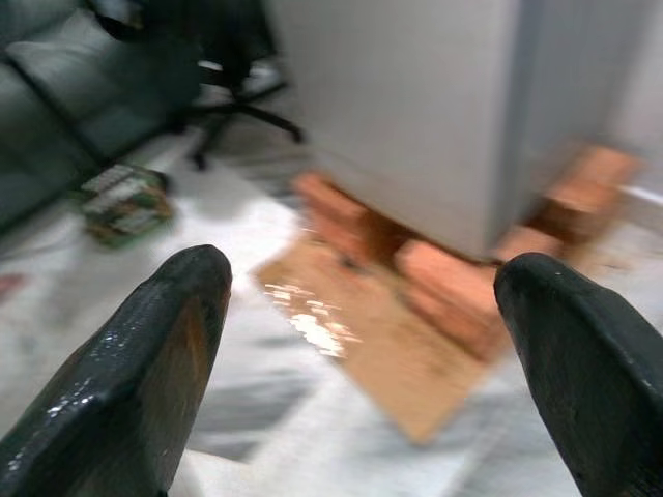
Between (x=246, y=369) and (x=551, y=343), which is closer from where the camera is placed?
(x=551, y=343)

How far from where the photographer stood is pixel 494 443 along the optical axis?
2.457 feet

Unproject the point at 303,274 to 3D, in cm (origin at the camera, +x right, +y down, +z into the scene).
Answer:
(-7.2, 7.8, 107.0)

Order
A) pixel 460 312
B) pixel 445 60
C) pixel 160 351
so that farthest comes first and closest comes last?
pixel 460 312, pixel 445 60, pixel 160 351

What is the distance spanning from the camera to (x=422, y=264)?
0.796 meters

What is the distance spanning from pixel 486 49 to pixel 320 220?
0.610 m

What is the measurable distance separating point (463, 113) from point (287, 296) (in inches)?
26.04

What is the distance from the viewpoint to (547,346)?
0.265ft

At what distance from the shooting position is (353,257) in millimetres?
1006

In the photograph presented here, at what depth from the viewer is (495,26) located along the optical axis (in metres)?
0.413

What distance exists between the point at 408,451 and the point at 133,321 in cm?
82.1

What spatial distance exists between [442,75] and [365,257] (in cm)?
58.1

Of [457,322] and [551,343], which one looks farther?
[457,322]

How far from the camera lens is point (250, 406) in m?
0.886

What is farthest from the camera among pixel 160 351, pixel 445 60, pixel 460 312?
pixel 460 312

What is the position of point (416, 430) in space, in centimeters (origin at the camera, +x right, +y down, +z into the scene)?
(16.2, 35.3, 79.1)

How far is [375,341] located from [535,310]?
850 mm

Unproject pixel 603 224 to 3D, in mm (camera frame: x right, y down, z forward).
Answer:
(603, -44, 922)

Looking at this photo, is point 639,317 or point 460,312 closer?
point 639,317

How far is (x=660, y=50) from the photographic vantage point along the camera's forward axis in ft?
2.493

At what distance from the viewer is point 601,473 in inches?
2.65

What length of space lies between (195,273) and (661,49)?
99.0 cm

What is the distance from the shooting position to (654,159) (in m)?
0.855
